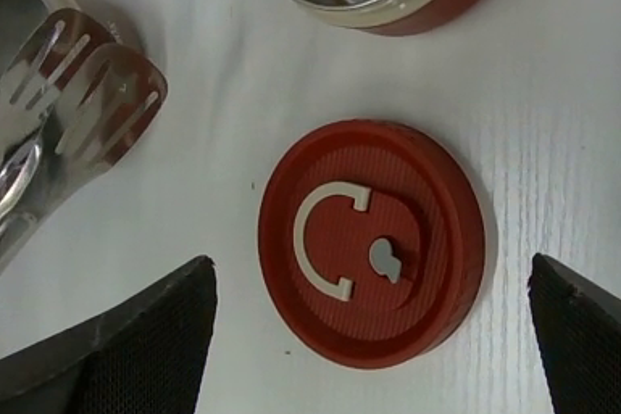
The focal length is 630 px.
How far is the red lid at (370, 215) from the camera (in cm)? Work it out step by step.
Real span ≈ 11.2 cm
Edges: (370, 121), (370, 368)
Span in pixels = 368 - 121 = 247 px
Depth = focal length · real span / span in pixels = 630 · 11.2 / 247 = 28.6 cm
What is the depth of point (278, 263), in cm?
31.7
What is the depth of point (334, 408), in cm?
32.2
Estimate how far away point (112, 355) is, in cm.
9.1
